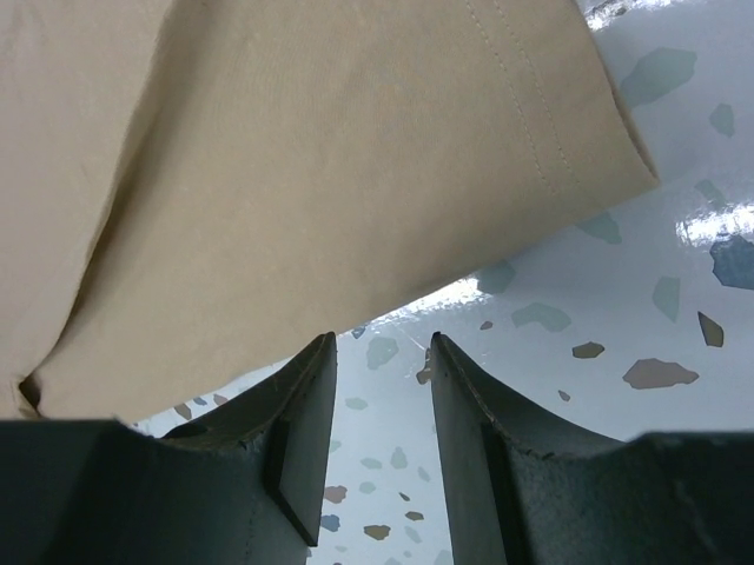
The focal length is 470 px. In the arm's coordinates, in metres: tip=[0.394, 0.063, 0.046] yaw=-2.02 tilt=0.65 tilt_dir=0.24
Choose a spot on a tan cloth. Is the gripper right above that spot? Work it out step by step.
Tan cloth: pixel (310, 161)
Going straight down, the gripper lands at: (422, 304)
Offset right in the image ≈ -0.045 m
Offset up in the image ≈ 0.052 m
Image right, in the arm's axes = (cos(yaw), sin(yaw)) = (cos(-2.02), sin(-2.02)) = (-0.434, -0.901)
Image up, in the arm's axes = (-sin(yaw), cos(yaw)) = (0.901, -0.434)
Move = offset right * image right + offset up * image up = -0.045 * (-0.434, -0.901) + 0.052 * (0.901, -0.434) = (0.066, 0.018) m
New position = tip + move = (0.394, 0.063) + (0.066, 0.018) = (0.460, 0.081) m
Distance to move = sqrt(0.066^2 + 0.018^2) = 0.068 m
Lined up (within 0.02 m)? 0.068 >= 0.02, so no
